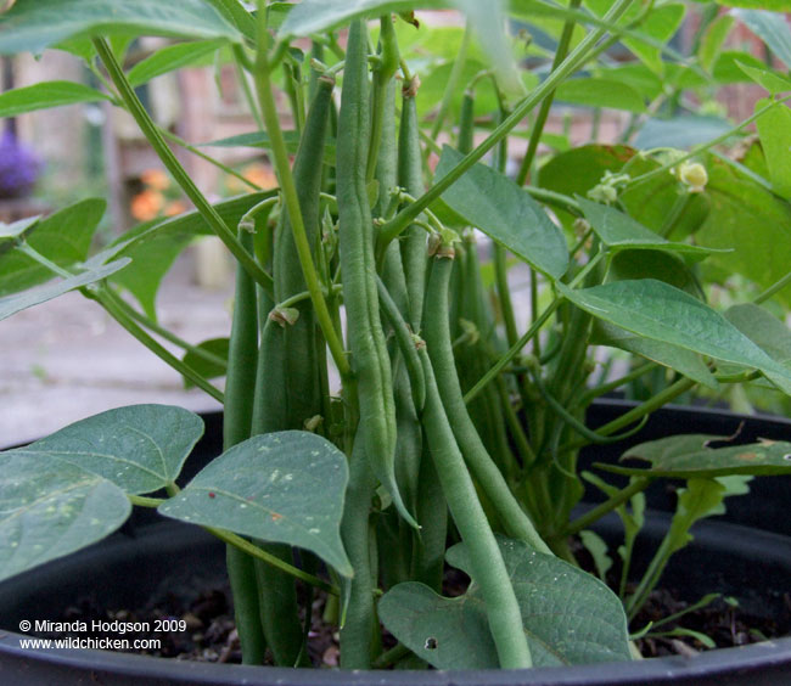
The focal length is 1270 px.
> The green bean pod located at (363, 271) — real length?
about 14.5 centimeters
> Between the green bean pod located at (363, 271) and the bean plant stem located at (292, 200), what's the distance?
about 4.5 centimeters
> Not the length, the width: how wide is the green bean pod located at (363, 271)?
about 0.8 centimeters
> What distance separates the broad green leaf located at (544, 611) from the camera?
about 35.9 centimeters
